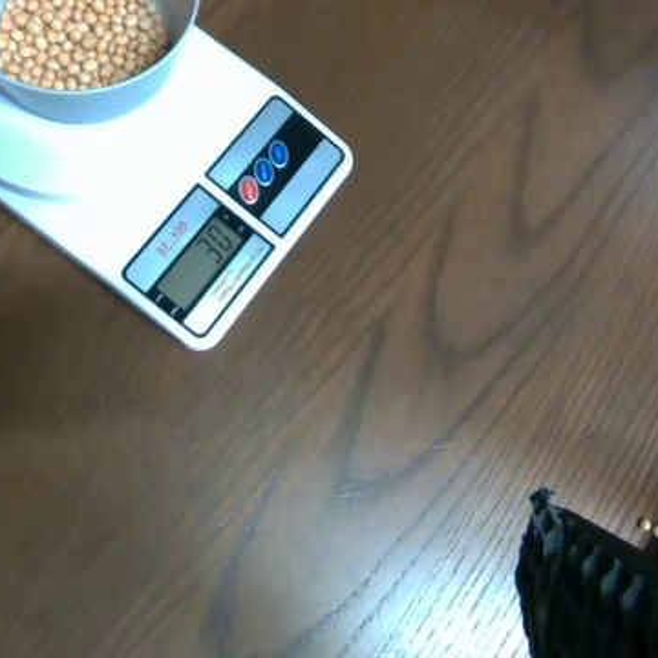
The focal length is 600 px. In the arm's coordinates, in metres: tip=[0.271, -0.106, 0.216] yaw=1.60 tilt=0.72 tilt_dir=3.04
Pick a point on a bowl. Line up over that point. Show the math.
Bowl: pixel (90, 106)
Where the gripper would land: (197, 500)
Offset right in the picture: about -0.057 m
Offset up in the picture: about 0.180 m
Picture right, in the arm's axes = (cos(yaw), sin(yaw)) = (cos(1.60), sin(1.60)) = (-0.029, 1.000)
Picture up, in the arm's axes = (-sin(yaw), cos(yaw)) = (-1.000, -0.029)
Move = offset right * picture right + offset up * picture up = -0.057 * (-0.029, 1.000) + 0.180 * (-1.000, -0.029) = (-0.178, -0.062) m
New position = tip + move = (0.271, -0.106) + (-0.178, -0.062) = (0.093, -0.168) m
Distance to move = sqrt((-0.178)^2 + (-0.062)^2) = 0.188 m
Lined up to begin with (within 0.02 m)? 0.188 >= 0.02, so no
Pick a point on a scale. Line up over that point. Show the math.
Scale: pixel (176, 192)
Where the gripper would land: (197, 500)
Offset right in the picture: about -0.016 m
Offset up in the picture: about 0.162 m
Picture right, in the arm's axes = (cos(yaw), sin(yaw)) = (cos(1.60), sin(1.60)) = (-0.029, 1.000)
Picture up, in the arm's axes = (-sin(yaw), cos(yaw)) = (-1.000, -0.029)
Move = offset right * picture right + offset up * picture up = -0.016 * (-0.029, 1.000) + 0.162 * (-1.000, -0.029) = (-0.162, -0.021) m
New position = tip + move = (0.271, -0.106) + (-0.162, -0.021) = (0.109, -0.127) m
Distance to move = sqrt((-0.162)^2 + (-0.021)^2) = 0.163 m
Lined up to begin with (within 0.02 m)? 0.163 >= 0.02, so no
